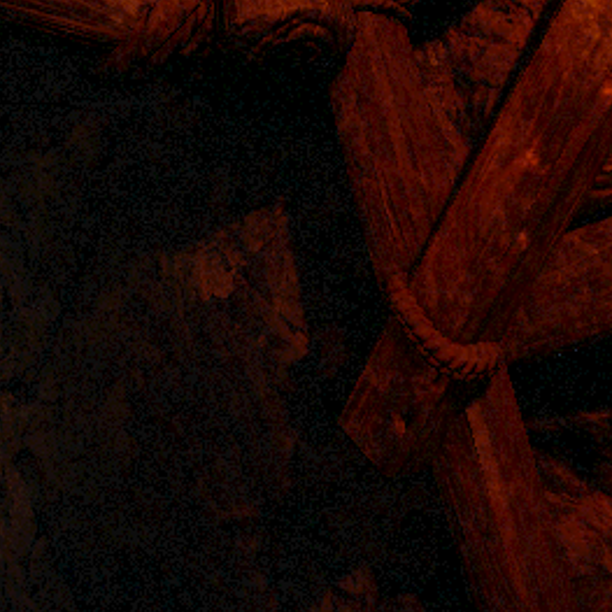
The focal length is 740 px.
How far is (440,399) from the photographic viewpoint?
156 cm

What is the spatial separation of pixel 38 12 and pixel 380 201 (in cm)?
88

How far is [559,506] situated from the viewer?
6.73 ft

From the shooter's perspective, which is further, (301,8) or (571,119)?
(301,8)

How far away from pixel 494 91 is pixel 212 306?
1235mm

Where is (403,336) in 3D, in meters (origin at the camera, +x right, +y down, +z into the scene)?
(0.21, 0.05, 1.58)

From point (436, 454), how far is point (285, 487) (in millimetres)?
1000

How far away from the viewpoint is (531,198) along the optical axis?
1391mm

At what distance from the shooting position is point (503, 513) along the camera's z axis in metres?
1.62

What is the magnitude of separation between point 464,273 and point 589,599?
2.47 feet

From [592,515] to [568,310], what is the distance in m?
0.61

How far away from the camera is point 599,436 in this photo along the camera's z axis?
2004mm

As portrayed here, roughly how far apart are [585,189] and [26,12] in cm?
118

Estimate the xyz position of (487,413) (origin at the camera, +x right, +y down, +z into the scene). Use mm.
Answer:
(394, 215, 1672)

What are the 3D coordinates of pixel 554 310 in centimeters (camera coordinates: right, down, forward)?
(57, 0, 172)

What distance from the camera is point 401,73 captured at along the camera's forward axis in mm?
1869

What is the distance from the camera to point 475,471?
1.65m

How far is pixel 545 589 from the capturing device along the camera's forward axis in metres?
1.63

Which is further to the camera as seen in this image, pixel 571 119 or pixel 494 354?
pixel 494 354

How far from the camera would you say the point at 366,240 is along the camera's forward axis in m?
1.83
